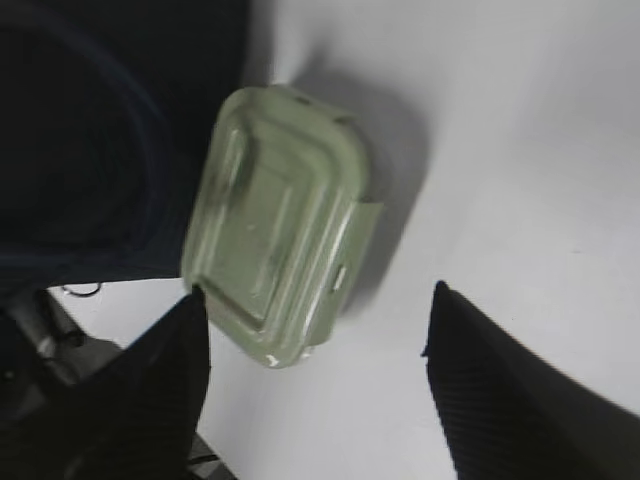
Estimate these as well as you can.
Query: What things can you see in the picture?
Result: There is a pale green plastic container with a lid, a large dark item, a pale flat surface and the dark gripper fingers.
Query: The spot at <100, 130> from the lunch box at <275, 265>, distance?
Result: About 10.9 cm.
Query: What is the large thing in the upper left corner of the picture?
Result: It is a black or very dark blue item that looks like it could be a bag, but it's too dark to be sure.
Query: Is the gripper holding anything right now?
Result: No, the gripper doesn't appear to be holding anything.
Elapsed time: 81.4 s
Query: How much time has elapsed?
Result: The elapsed time is 81.4 s.
